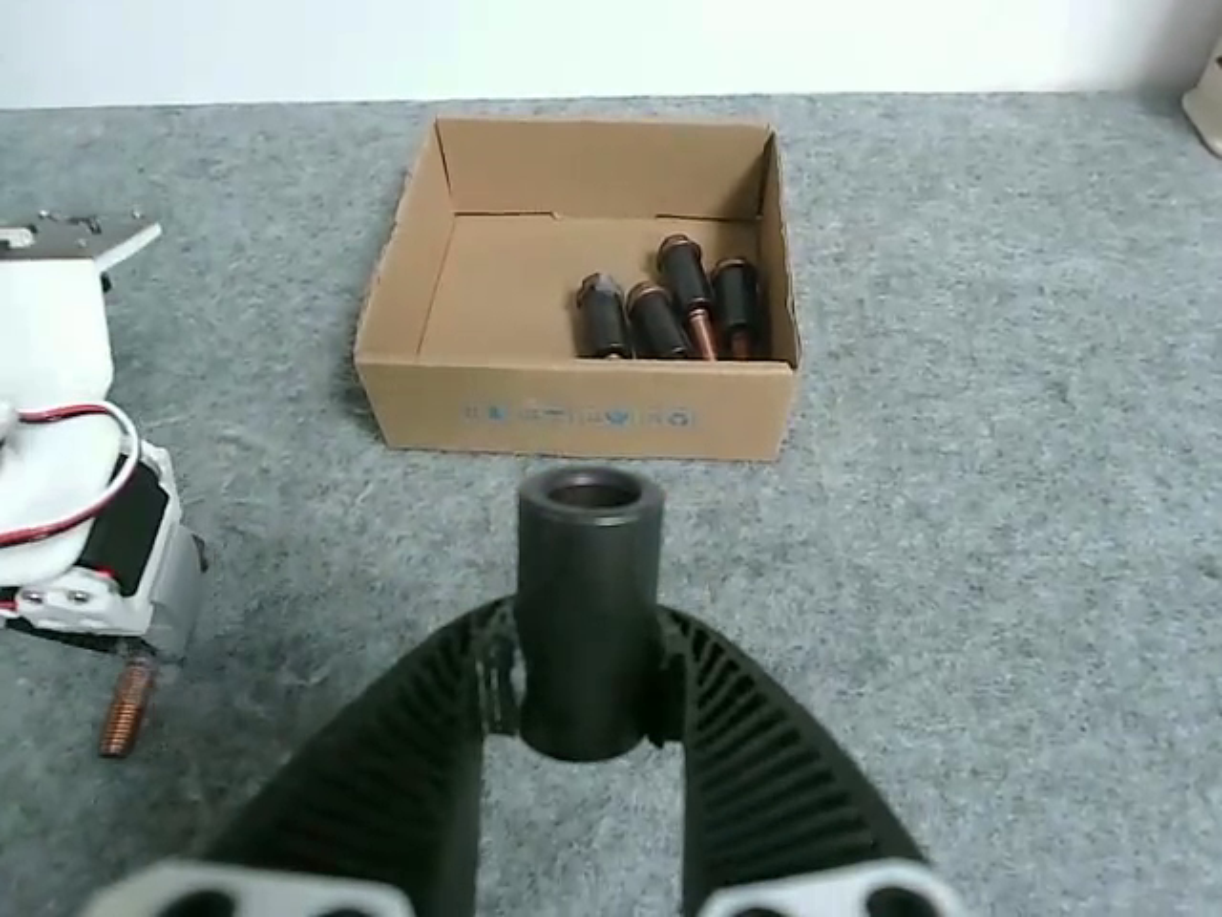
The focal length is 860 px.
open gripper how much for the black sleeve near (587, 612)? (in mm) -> 18 mm.
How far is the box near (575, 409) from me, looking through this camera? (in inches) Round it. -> 12 in.
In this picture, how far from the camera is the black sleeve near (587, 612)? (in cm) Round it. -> 10 cm.
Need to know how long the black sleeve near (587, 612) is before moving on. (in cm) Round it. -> 4 cm.
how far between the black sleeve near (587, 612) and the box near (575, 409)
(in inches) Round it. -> 8 in.
